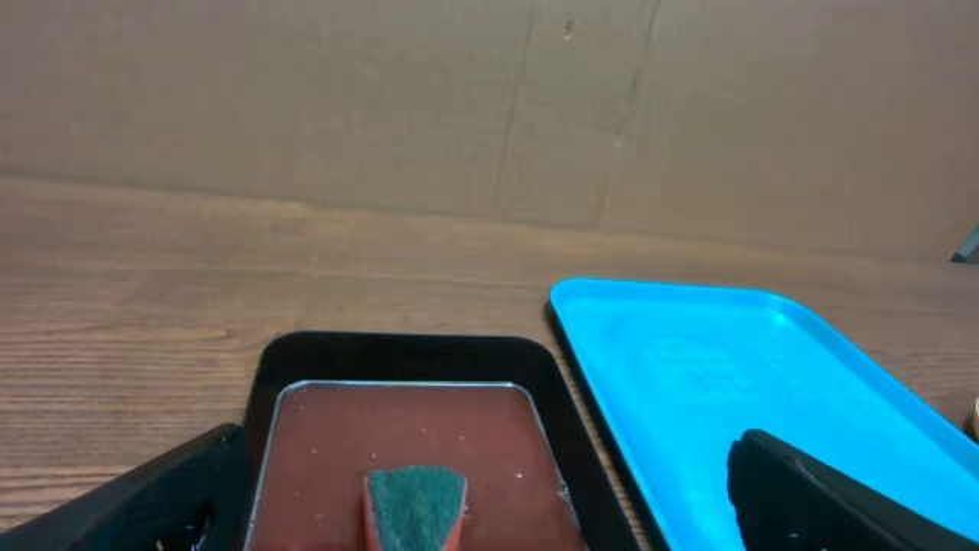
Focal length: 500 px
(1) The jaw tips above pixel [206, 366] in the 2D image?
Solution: Nope.
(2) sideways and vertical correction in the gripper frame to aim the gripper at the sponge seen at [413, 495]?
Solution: Left 3.8 centimeters / down 13.3 centimeters.
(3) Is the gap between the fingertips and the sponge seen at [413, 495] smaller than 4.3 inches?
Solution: Nope.
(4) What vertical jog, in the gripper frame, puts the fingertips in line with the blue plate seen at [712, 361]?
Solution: Down 19.1 centimeters.
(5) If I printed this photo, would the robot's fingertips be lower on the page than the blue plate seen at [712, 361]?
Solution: Yep.
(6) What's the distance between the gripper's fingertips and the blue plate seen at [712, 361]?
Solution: Around 40.2 centimeters.
